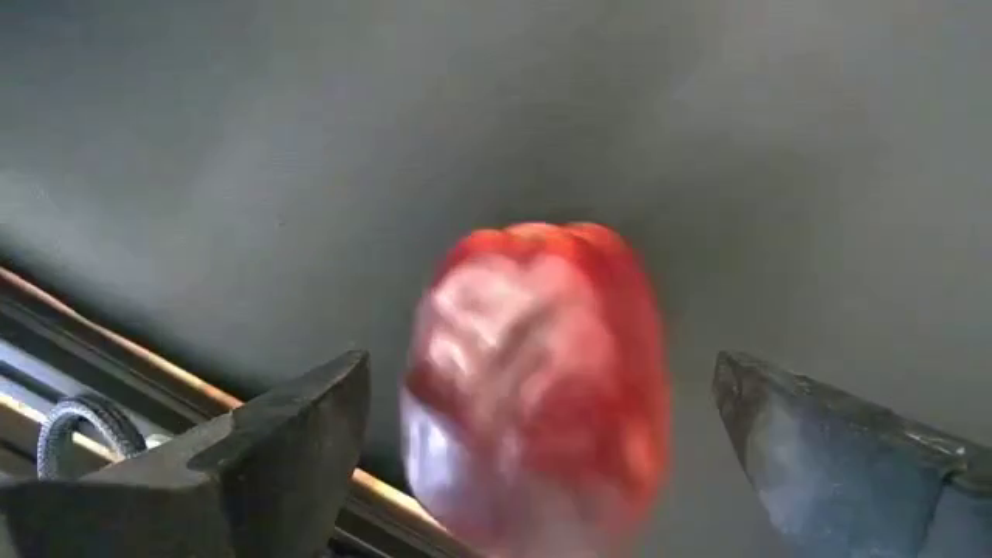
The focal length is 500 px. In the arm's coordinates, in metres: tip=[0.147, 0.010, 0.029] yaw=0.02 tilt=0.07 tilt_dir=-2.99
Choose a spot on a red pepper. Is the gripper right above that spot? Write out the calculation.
Red pepper: pixel (538, 380)
Going straight down, the gripper lands at: (546, 362)
Error right in the picture ≈ -0.002 m
Error up in the picture ≈ -0.004 m
Picture right, in the arm's axes = (cos(yaw), sin(yaw)) = (cos(0.02), sin(0.02)) = (1.000, 0.020)
Picture up, in the arm's axes = (-sin(yaw), cos(yaw)) = (-0.020, 1.000)
Move = error right × picture right + error up × picture up = -0.002 × (1.000, 0.020) + (-0.004) × (-0.020, 1.000) = (-0.002, -0.004) m
New position = tip + move = (0.147, 0.010) + (-0.002, -0.004) = (0.145, 0.006) m
Distance to move = √((-0.002)² + (-0.004)²) = 0.004 m
Lined up (within 0.02 m)? 0.004 < 0.02, so yes
